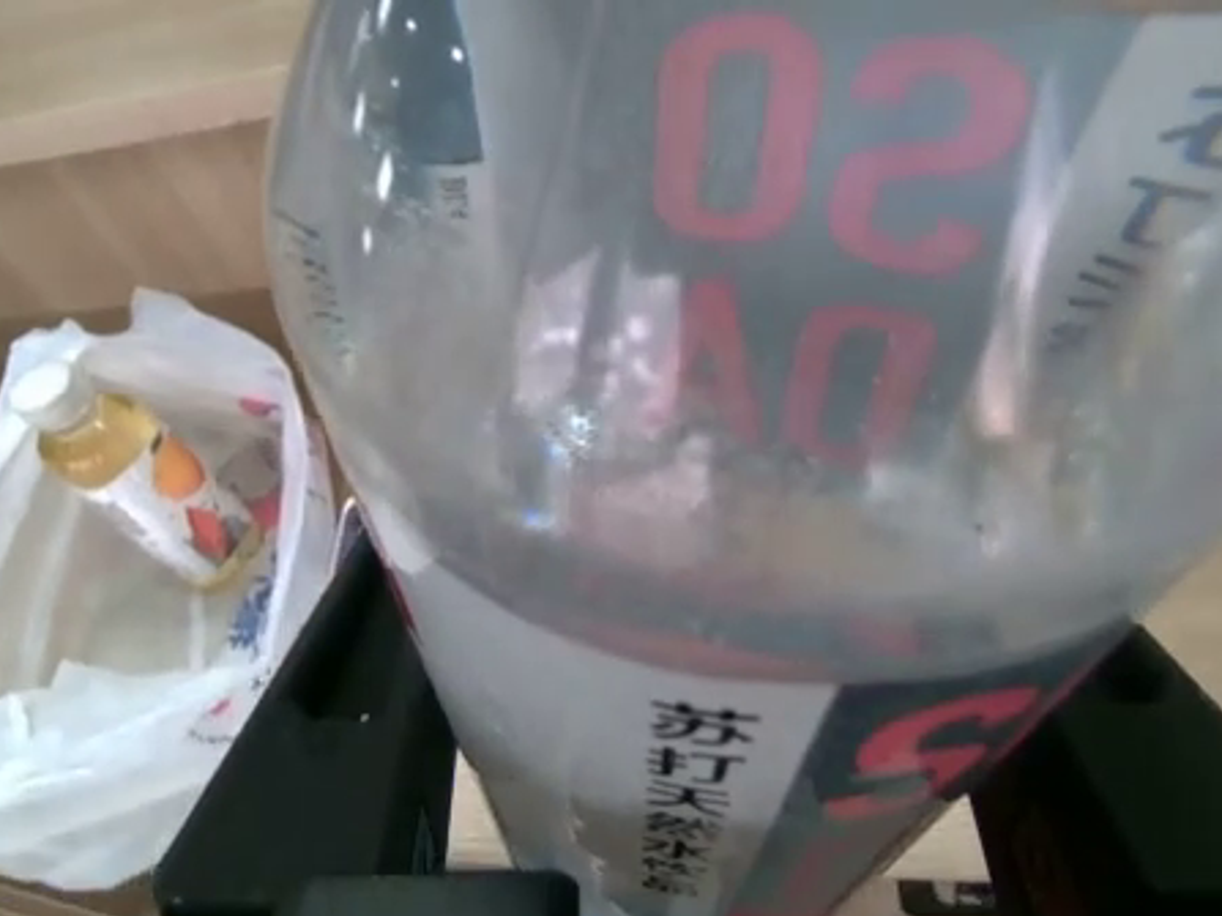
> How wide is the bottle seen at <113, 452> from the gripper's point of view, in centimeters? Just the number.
5.8
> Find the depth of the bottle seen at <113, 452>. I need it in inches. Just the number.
20.3
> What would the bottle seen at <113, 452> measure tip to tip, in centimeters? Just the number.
18.5
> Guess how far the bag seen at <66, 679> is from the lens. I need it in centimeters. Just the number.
48.1
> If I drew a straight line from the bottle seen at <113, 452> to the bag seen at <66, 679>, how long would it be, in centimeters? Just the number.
12.9
